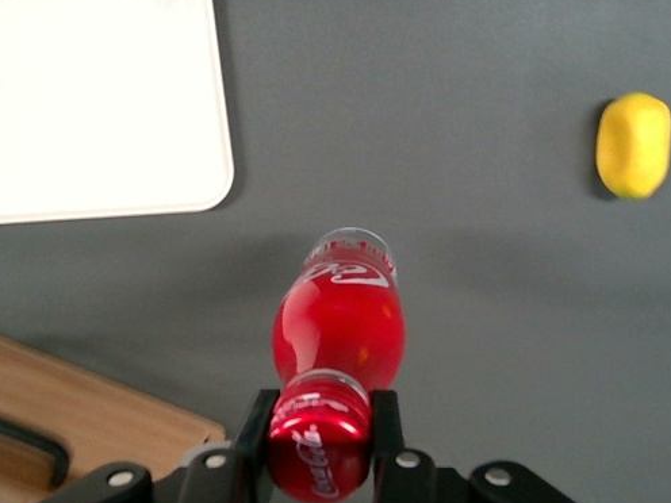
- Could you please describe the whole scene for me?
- A gripper is holding a red Coca-Cola bottle above a plain grey surface. A white, round-cornered flat object is at the upper left, and a yellow, lemon-like object is at the right. Part of a wooden item with a dark handle shows at the lower left.
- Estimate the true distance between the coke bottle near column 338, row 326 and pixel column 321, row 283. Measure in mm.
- 26 mm
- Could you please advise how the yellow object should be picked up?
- Gently, gripping it around its sides.
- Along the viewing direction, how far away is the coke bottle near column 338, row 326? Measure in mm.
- 177 mm
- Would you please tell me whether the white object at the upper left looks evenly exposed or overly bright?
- Overly bright, with little surface detail.
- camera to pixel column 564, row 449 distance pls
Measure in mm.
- 510 mm
